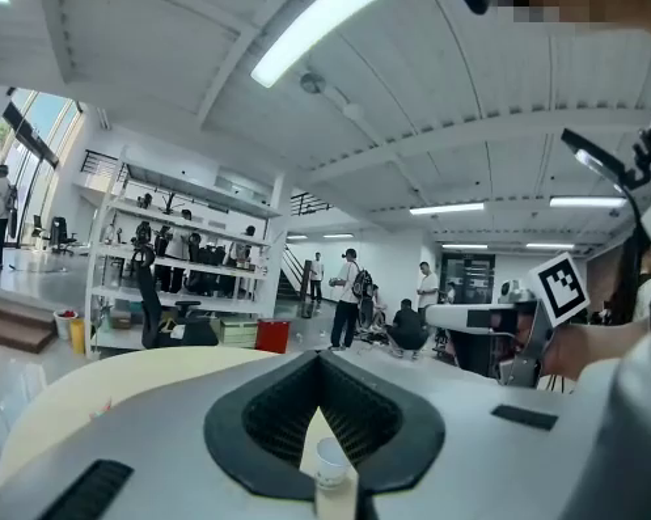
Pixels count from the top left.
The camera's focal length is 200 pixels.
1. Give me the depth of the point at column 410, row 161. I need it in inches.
97.4 in.
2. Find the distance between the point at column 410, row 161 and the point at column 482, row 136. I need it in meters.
1.071 m.
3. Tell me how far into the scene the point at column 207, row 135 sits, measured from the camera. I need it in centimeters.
207.9 cm.
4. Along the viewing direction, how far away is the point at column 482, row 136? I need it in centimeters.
148.6 cm.
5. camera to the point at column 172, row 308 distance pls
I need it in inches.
65.8 in.
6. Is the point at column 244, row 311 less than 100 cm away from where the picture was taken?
No.
